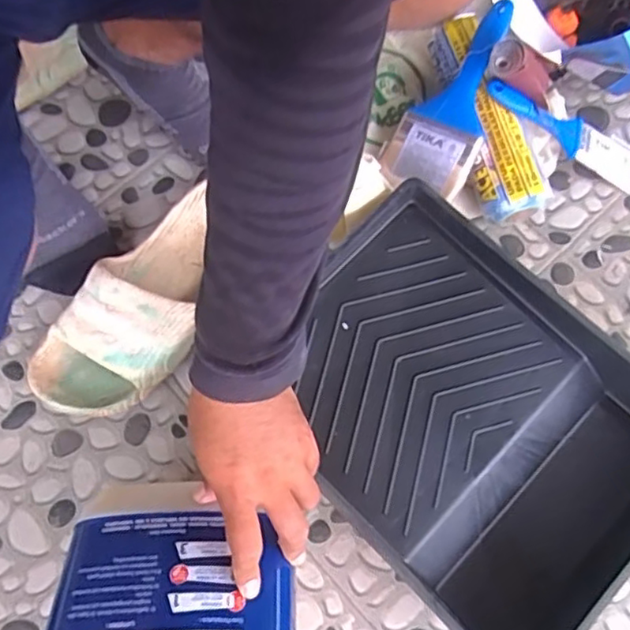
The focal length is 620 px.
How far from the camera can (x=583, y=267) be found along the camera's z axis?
64.4 centimetres

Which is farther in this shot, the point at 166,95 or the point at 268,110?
the point at 166,95

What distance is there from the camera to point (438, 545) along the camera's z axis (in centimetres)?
55.7

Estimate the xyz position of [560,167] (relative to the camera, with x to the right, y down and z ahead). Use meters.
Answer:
(0.272, -0.163, 0.672)

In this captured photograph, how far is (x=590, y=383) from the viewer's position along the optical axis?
0.603 meters

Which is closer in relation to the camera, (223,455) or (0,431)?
(223,455)

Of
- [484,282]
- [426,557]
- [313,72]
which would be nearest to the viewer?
[313,72]

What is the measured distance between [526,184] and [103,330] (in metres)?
0.432

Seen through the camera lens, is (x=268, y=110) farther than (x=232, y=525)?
No

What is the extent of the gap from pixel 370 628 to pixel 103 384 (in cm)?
33.8

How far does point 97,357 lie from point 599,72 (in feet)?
1.964

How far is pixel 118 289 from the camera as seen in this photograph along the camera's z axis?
576 millimetres

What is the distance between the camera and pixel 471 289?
2.007ft

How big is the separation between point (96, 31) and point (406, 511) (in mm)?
548

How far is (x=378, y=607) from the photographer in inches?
22.25

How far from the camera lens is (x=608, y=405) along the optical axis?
23.83 inches

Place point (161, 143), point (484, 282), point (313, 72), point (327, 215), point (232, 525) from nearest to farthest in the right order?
point (313, 72) → point (327, 215) → point (232, 525) → point (484, 282) → point (161, 143)

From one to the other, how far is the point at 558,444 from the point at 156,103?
53.3cm

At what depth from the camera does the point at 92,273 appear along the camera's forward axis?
0.593m

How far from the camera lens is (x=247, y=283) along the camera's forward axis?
0.394 metres

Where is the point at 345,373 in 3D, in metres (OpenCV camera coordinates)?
(0.029, 0.056, 0.590)

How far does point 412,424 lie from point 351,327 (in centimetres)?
10.9

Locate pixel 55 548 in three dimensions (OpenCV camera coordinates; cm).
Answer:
(-24.0, 21.6, 59.0)
